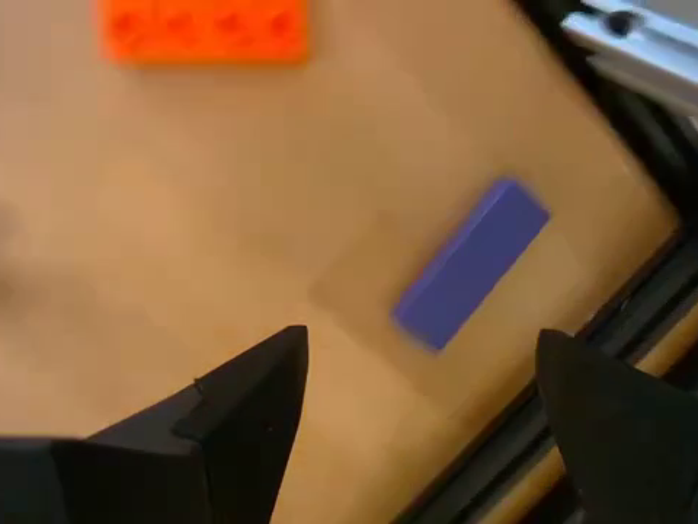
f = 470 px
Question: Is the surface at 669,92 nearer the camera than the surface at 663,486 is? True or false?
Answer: False.

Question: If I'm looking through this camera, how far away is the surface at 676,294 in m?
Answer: About 0.211 m.

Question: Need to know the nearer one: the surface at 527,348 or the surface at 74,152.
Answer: The surface at 74,152.

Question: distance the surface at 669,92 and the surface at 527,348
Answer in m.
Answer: About 0.122 m.

